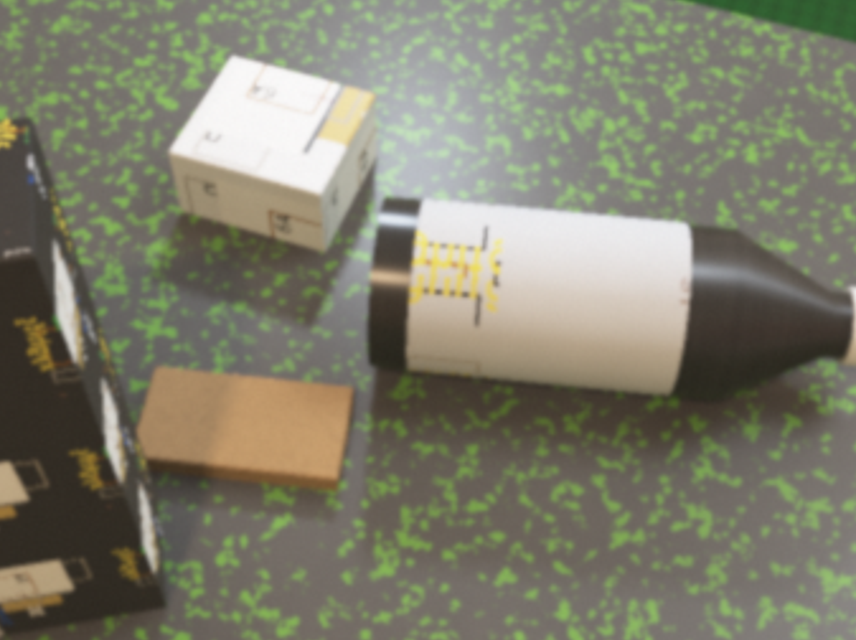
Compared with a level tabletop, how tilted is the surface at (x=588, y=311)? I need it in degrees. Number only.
44
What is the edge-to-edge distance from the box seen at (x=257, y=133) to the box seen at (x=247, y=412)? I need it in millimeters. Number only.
74
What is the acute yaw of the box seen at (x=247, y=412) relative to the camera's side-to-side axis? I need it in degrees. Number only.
7
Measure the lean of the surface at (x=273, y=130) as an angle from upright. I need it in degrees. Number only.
90
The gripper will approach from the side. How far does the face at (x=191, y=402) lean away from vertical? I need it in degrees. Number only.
90
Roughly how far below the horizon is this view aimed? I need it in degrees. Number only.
53
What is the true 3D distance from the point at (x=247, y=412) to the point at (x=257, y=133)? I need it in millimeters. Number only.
126
